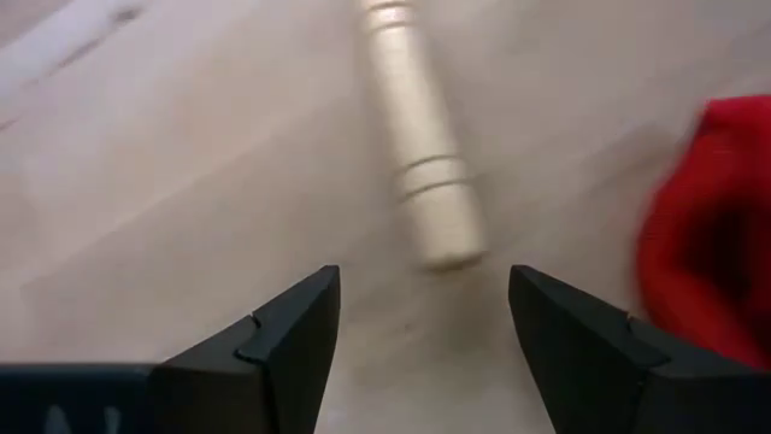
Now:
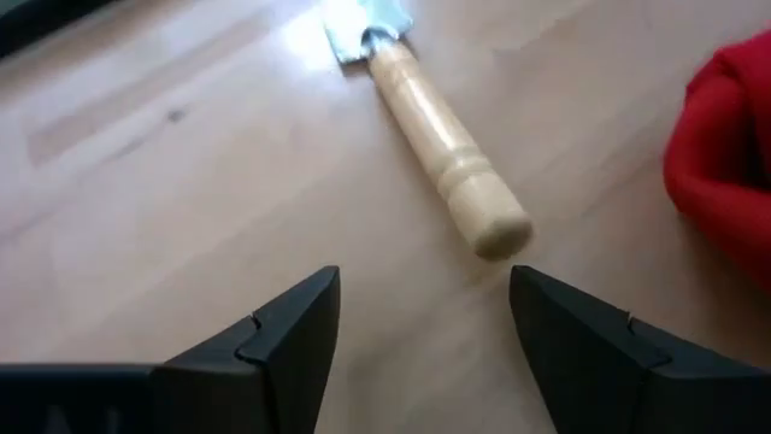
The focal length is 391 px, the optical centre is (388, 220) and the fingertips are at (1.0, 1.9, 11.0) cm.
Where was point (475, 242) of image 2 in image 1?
[426, 264]
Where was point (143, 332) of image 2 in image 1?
[128, 269]
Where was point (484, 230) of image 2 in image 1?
[436, 258]
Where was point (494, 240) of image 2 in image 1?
[445, 266]
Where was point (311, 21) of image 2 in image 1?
out of view
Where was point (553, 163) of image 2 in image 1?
[547, 146]
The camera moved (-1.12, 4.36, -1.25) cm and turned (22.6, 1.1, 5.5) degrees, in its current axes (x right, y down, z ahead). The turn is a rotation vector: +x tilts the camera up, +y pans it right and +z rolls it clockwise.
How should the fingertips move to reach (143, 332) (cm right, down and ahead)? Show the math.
Same point in image 1: (128, 269)
Lens distortion: small
With the camera's turn undone = (128, 269) rotated by (-22.6, -1.1, -5.5) degrees = (89, 477)
Shift in y = 477 − 332 = 145 px
Pixels from centre = 477 − 220 = 257 px
Depth = (focal length × move down − pixels from centre × move ahead) / shift = (391 × 4.36 − 257 × (-1.25)) / 145 = (1704.76 − (-321.25)) / 145 = 2026.01 / 145 = 14.0 cm
Right of the camera = (x − centre x) × depth / focal length = (143 − 388) × 14.0 / 391 = -8.8 cm
Down from the camera = (y − centre y) × depth / focal length = (332 − 220) × 14.0 / 391 = 4.0 cm
Offset = (right, down, depth) − fingertips = (-8.8, 4.0, 14.0) − (1.0, 1.9, 11.0) = (-9.8, 2.1, 3.0) cm
Between the fingers? no
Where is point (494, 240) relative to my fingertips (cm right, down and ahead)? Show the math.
Same point in image 1: (445, 266)
Lens distortion: small
With the camera's turn undone = (445, 266) rotated by (-22.6, -1.1, -5.5) degrees = (457, 432)
Shift in y = 432 − 240 = 192 px
Pixels from centre = 432 − 220 = 212 px
Depth = (focal length × move down − pixels from centre × move ahead) / shift = (391 × 4.36 − 212 × (-1.25)) / 192 = (1704.76 − (-265)) / 192 = 1969.76 / 192 = 10.3 cm
Right of the camera = (x − centre x) × depth / focal length = (494 − 388) × 10.3 / 391 = 2.8 cm
Down from the camera = (y − centre y) × depth / focal length = (240 − 220) × 10.3 / 391 = 0.5 cm
Offset = (right, down, depth) − fingertips = (2.8, 0.5, 10.3) − (1.0, 1.9, 11.0) = (1.8, -1.4, -0.7) cm
Between the fingers? maybe
